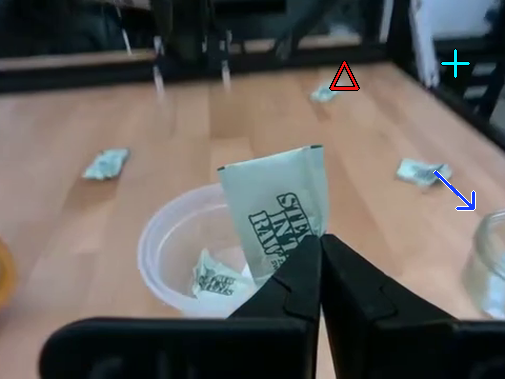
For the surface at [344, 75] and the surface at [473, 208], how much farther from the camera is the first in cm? 27.5 cm
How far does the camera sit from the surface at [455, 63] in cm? 61.3 cm
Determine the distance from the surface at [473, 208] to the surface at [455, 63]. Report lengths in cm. 44.4 cm
